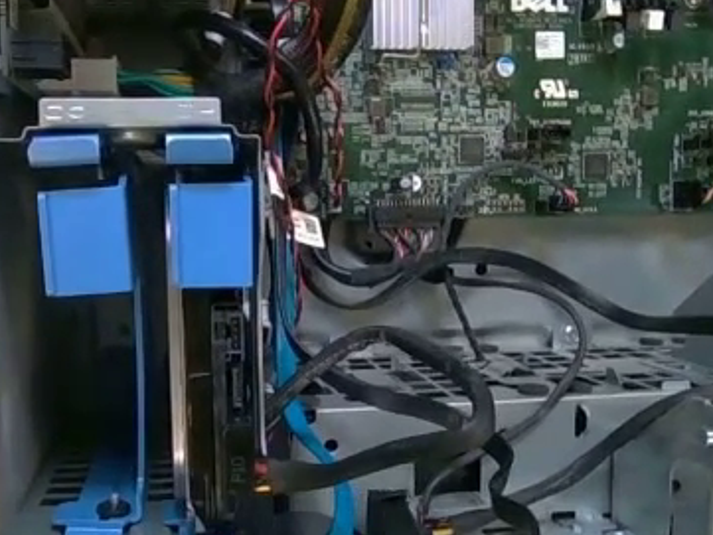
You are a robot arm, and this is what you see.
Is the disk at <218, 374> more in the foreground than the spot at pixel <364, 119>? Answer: Yes
